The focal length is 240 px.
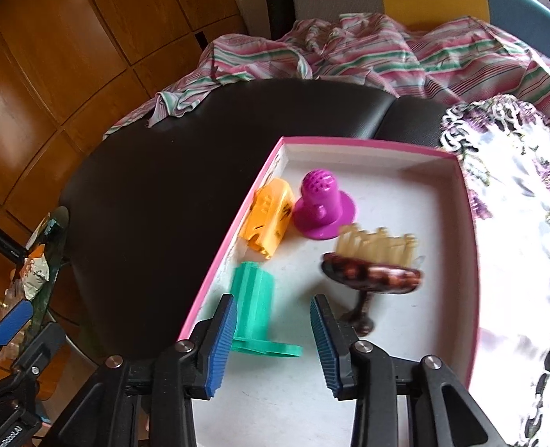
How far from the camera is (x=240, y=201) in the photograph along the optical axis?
26.1cm

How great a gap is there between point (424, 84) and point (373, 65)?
12.3 cm

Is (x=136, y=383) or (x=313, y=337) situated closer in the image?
(x=136, y=383)

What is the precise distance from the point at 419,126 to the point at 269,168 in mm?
214

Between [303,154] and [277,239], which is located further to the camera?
[303,154]

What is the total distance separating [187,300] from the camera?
20.7 cm

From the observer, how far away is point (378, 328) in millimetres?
143

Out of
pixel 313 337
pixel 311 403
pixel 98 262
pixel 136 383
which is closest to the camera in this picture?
pixel 136 383

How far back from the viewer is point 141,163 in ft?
1.358

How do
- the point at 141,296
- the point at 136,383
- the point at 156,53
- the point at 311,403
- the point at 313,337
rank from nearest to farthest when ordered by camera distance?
the point at 136,383 → the point at 311,403 → the point at 313,337 → the point at 141,296 → the point at 156,53

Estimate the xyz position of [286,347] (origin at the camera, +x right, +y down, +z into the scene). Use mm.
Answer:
(7, 72, 127)

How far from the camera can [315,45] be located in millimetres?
545

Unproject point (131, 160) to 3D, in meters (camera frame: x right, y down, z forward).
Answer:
(-0.311, -0.143, 0.445)

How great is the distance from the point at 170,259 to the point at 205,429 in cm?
17.6

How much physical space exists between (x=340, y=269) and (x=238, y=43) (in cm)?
73.0

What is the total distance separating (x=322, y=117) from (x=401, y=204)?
7.50 inches

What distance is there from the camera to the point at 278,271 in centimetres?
19.1

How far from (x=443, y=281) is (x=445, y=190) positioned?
0.313 feet

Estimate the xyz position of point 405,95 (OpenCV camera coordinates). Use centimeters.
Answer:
(21.8, -21.7, 31.9)

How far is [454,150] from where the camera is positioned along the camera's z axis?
0.217m

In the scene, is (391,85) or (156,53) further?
(156,53)

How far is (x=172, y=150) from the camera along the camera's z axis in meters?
0.395

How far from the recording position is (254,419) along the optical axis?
12.5 cm
